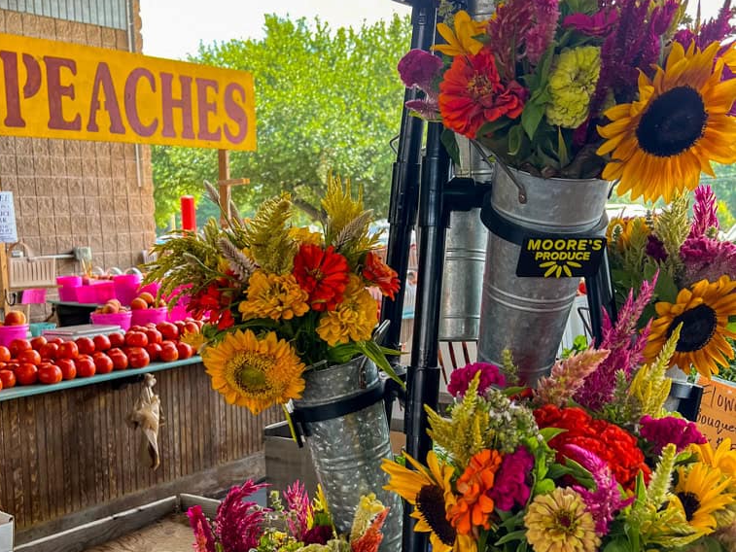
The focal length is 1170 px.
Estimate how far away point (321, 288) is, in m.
1.580
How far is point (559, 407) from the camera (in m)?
1.433
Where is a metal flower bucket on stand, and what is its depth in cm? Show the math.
Pixel: (542, 293)
Edges: (522, 379), (550, 179)
Apparent size = sqrt((550 - 522)**2 + (379 - 179)**2) = 202 px
True size ~ 26.9 cm
Depth = focal length * true size / apparent size = 1170 * 26.9 / 202 = 155.8 cm
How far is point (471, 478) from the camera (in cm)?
132.0
